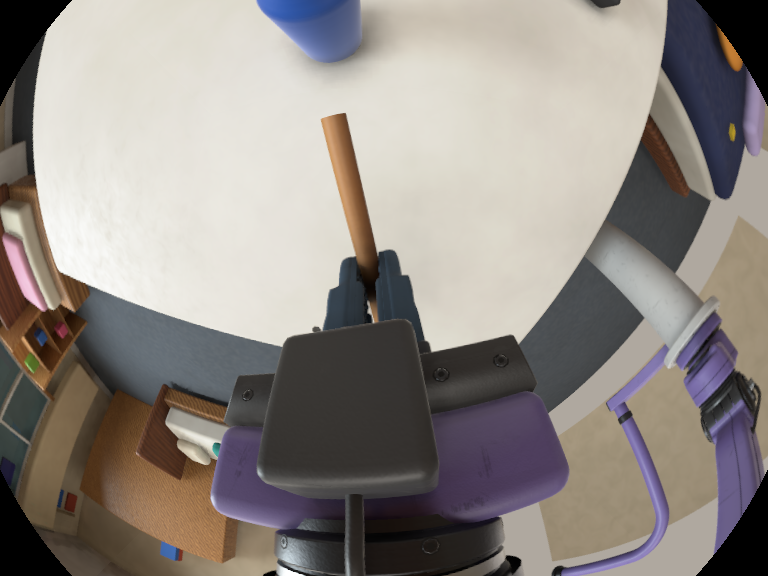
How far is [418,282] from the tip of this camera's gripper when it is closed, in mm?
229

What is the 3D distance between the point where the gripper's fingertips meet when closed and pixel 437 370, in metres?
0.098

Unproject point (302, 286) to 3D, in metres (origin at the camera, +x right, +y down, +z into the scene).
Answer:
(-0.122, -0.002, 0.371)

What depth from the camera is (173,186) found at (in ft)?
0.832

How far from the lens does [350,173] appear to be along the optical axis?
0.110m

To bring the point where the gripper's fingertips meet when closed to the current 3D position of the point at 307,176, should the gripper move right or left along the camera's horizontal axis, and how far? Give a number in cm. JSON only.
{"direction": "left", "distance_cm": 8.4}

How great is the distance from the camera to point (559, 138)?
24.8 centimetres

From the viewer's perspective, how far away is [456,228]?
1.079 ft

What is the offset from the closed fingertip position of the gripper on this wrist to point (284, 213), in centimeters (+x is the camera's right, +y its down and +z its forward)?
(-12.0, -8.6, 14.3)

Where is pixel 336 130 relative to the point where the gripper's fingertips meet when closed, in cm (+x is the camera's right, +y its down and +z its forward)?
(-1.4, -6.0, -6.1)

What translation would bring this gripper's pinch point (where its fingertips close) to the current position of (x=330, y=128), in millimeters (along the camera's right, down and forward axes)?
(-17, -61, -61)

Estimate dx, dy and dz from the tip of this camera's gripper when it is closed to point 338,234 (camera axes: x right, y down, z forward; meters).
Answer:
(-0.052, -0.060, 0.167)

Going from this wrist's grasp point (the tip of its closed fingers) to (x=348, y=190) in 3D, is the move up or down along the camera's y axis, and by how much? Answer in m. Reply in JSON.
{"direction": "up", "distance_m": 0.036}

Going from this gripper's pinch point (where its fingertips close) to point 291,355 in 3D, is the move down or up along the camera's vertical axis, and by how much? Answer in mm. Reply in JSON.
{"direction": "down", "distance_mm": 24}

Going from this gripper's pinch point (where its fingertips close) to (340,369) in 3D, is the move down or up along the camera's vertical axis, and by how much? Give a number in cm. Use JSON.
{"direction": "down", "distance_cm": 2.6}

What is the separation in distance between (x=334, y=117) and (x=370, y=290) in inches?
3.77

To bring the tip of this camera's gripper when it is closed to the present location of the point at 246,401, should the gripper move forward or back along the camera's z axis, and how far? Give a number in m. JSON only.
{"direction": "back", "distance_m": 0.090}

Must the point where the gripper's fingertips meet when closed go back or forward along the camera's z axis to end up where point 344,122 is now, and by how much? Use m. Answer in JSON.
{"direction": "back", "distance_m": 0.061}
